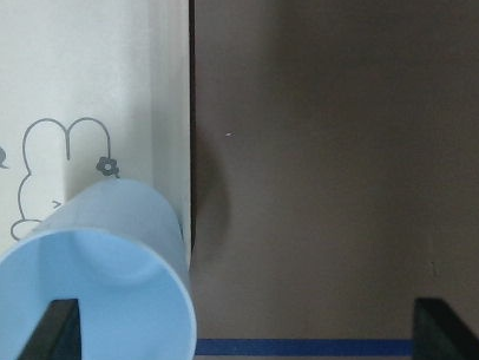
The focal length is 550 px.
Q: Which side would I find the tray @ (8, 54) on relative to my fingers, left or right?
(A) left
(B) right
A: A
Q: Gripper-frame vertical error to the tray @ (8, 54)?
(A) up: 7 cm
(B) down: 7 cm
A: A
Q: How far does the hand have to reach forward to get level with the tray @ (8, 54)?
(A) 10 cm
(B) 6 cm
A: A
